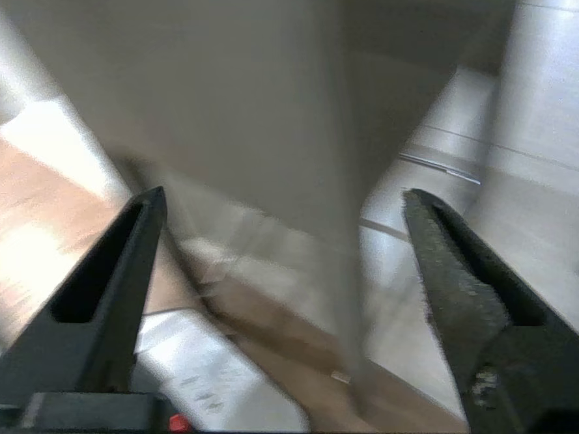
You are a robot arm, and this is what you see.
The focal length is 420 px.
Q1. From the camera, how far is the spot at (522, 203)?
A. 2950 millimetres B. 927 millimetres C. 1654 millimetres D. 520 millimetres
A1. B

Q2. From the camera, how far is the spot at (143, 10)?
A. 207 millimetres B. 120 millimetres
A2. A

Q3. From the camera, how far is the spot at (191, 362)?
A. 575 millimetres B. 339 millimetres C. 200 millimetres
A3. A

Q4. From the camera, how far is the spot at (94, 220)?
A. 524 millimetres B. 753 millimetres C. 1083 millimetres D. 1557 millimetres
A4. C

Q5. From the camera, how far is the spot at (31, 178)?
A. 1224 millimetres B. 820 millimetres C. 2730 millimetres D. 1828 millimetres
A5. A

